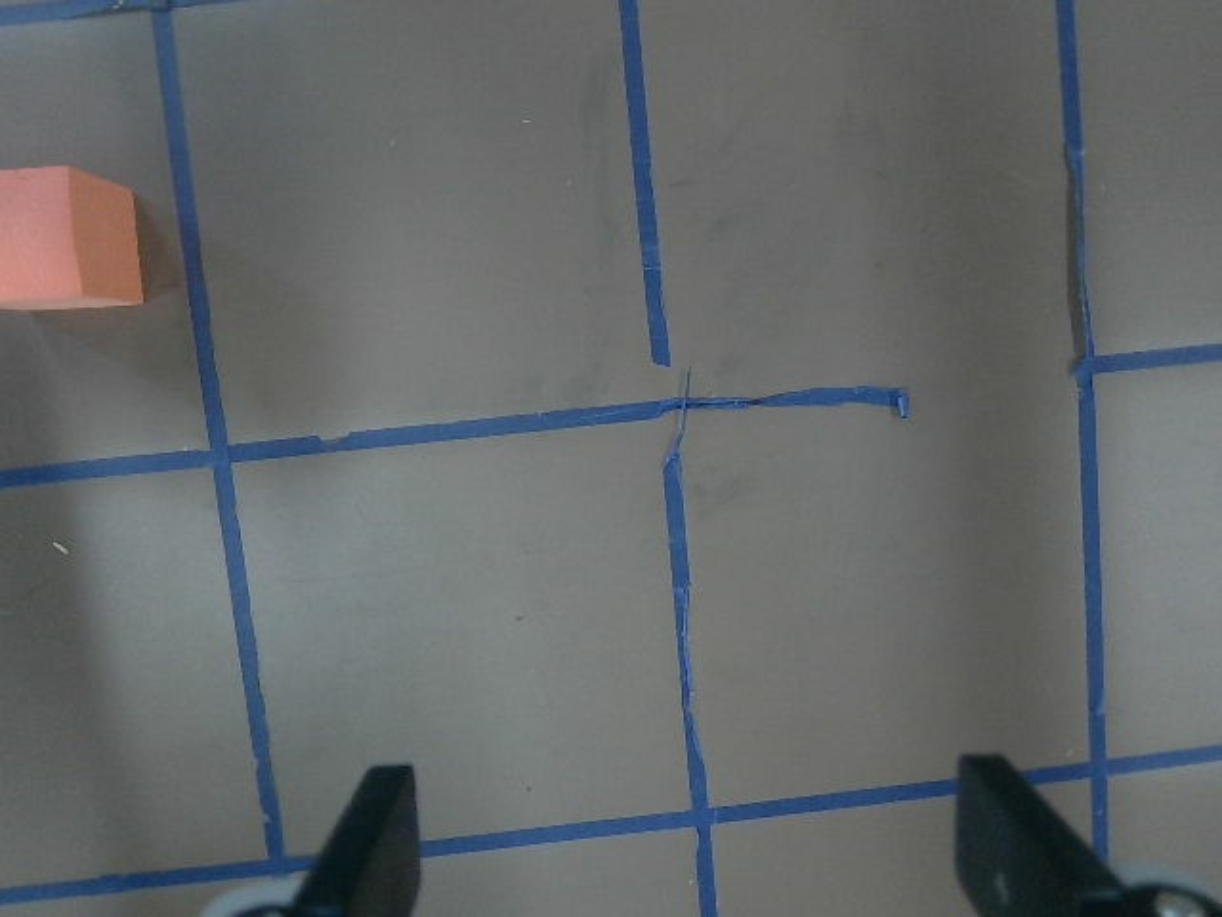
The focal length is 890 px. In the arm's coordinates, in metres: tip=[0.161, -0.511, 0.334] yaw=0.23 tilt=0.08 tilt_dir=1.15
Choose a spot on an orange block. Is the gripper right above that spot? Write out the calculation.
Orange block: pixel (69, 256)
Spot straight below the gripper: (611, 542)
Error right in the image ≈ -0.250 m
Error up in the image ≈ 0.150 m
Image right, in the arm's axes = (cos(yaw), sin(yaw)) = (cos(0.23), sin(0.23)) = (0.974, 0.228)
Image up, in the arm's axes = (-sin(yaw), cos(yaw)) = (-0.228, 0.974)
Move = error right × image right + error up × image up = -0.250 × (0.974, 0.228) + 0.150 × (-0.228, 0.974) = (-0.278, 0.089) m
Goal = tip + move = (0.161, -0.511) + (-0.278, 0.089) = (-0.117, -0.422) m
Length of the move = √((-0.278)² + 0.089²) = 0.292 m
Lined up (within 0.02 m)? 0.292 ≥ 0.02, so no
